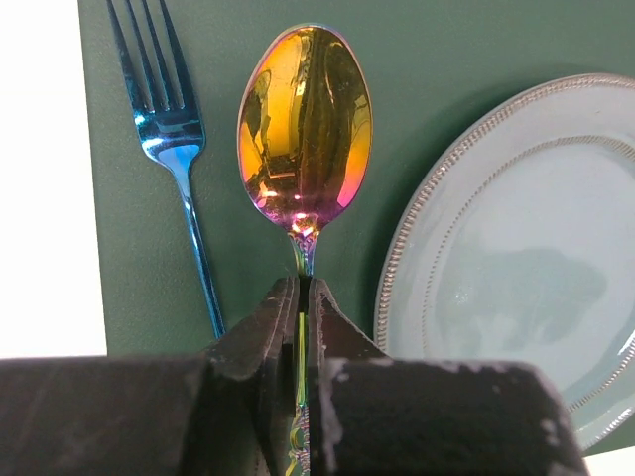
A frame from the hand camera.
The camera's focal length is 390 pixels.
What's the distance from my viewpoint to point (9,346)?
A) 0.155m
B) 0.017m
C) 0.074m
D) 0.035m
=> A)
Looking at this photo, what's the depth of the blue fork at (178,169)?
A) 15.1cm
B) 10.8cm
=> A)
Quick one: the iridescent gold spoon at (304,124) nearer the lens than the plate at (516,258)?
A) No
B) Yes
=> B)
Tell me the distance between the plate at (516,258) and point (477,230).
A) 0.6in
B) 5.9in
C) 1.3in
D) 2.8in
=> C)
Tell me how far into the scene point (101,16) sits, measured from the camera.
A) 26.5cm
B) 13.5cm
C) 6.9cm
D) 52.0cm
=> B)
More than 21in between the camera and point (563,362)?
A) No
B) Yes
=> A)
